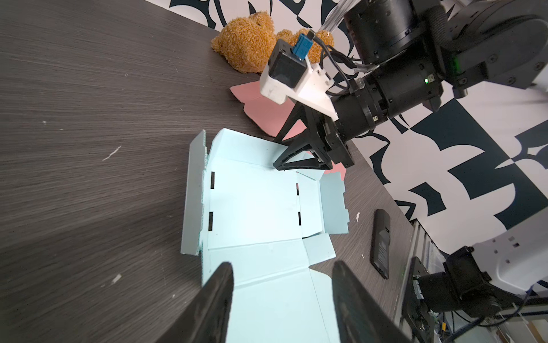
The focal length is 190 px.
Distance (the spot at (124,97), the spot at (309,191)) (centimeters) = 29.1
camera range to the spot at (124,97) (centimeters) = 24.2
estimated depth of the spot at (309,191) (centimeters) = 33.1
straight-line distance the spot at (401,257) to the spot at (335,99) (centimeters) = 43.1
